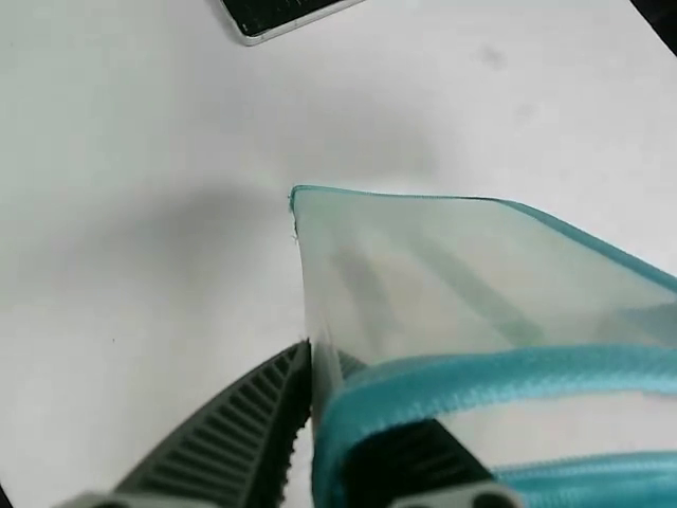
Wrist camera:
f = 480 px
i need the depth for the point at (644,54)
(A) 19.8 cm
(B) 4.6 cm
(C) 41.0 cm
(D) 9.6 cm
C
Who's closer to the camera, the point at (160,119) or the point at (263,386)?
(A) the point at (263,386)
(B) the point at (160,119)
A
Is the distance from the camera to the point at (197,397) greater than the distance to the point at (422,195)?
(A) No
(B) Yes
A
How far off is the point at (207,100) from whoever took this picture?
(A) 35.4 cm
(B) 124.0 cm
(C) 232.1 cm
(D) 66.3 cm
A
Depth to the point at (198,301), please.
(A) 16.7 cm
(B) 31.9 cm
B
Let me check the distance from the point at (160,119) to the point at (207,100).
(A) 3.7 cm
(B) 1.8 cm
(C) 7.5 cm
(D) 15.4 cm
A
